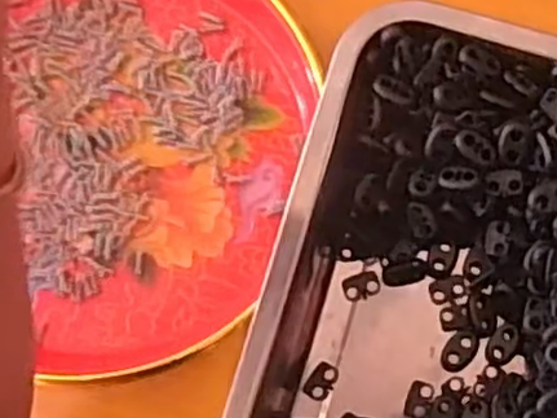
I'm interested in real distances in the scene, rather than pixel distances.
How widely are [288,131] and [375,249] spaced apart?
7.4cm

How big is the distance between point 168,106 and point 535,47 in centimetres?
18.4

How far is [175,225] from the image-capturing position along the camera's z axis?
0.437 metres

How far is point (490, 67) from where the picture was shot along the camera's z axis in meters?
0.402

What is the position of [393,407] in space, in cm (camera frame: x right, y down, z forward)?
(5.5, 9.7, 40.3)

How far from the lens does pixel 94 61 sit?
0.461 metres

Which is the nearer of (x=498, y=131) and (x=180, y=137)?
(x=498, y=131)

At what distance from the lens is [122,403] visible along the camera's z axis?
46.7cm

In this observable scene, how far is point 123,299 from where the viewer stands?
0.433 metres

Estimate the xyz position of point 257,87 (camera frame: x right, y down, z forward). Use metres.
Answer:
(-0.008, -0.061, 0.447)

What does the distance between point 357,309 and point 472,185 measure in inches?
3.32

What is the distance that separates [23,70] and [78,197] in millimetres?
70

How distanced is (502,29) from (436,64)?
0.037 m

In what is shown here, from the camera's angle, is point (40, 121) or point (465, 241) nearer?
point (465, 241)

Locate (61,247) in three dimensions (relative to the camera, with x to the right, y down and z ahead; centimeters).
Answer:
(-10.0, 2.0, 44.0)

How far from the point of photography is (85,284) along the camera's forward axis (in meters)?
0.435

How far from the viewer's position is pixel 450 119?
402 mm

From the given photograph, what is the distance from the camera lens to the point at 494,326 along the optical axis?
0.400m

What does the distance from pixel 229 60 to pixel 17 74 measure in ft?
0.332

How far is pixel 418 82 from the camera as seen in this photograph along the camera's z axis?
403 millimetres
